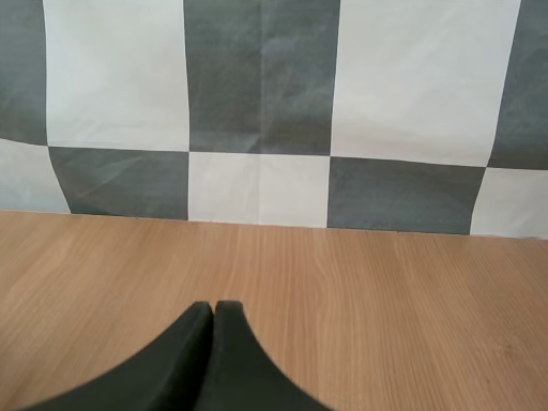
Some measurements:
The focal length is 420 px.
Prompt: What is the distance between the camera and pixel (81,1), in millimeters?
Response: 418 mm

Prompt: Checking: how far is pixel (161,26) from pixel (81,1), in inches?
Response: 3.4 in

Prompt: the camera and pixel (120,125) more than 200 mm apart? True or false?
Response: true

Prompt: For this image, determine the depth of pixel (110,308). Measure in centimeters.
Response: 33.6 cm

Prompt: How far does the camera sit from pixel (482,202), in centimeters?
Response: 43.8 cm

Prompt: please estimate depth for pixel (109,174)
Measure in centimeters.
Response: 46.4 cm

